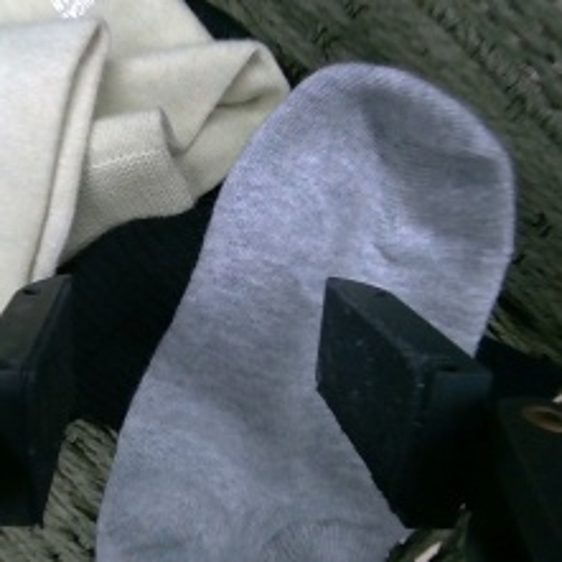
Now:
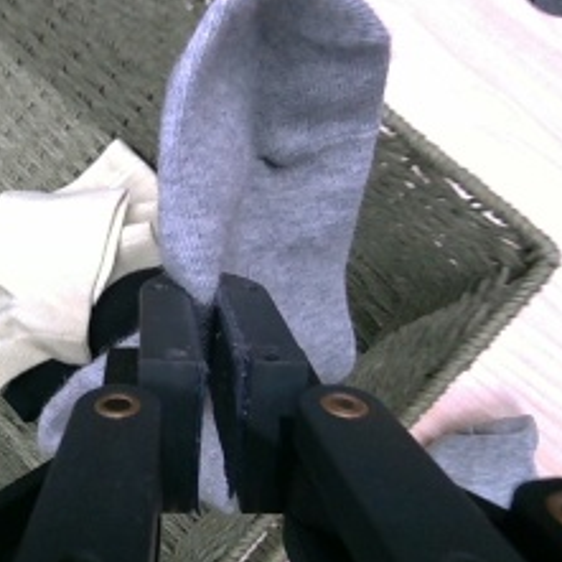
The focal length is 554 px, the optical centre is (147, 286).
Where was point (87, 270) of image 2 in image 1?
[13, 227]
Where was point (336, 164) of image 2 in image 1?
moved
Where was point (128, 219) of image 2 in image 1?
[106, 104]
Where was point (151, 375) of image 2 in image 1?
on the gripper
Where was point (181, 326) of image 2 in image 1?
on the gripper
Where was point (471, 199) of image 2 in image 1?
out of view
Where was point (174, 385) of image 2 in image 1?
on the gripper
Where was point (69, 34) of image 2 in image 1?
out of view
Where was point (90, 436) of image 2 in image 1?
on the gripper
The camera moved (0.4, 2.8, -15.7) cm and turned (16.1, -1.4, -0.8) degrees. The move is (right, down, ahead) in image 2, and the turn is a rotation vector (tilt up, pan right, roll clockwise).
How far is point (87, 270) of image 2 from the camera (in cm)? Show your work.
Same point in image 1: (13, 227)
Lens distortion: small
Without the rotation = (13, 227) rotated by (-16.1, 1.4, 0.8) degrees = (26, 382)
Parallax in y = 382 - 270 = 112 px
Pixels from centre = 382 - 286 = 96 px
Depth = (focal length * move down - pixels from centre * move ahead) / parallax = (554 * 2.8 - 96 * (-15.7)) / 112 = (1551.2 - (-1507.2)) / 112 = 3058.4 / 112 = 27.3 cm
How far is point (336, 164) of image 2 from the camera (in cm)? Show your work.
Same point in image 1: it moved, so can't triangulate
Depth ≈ 12.3 cm
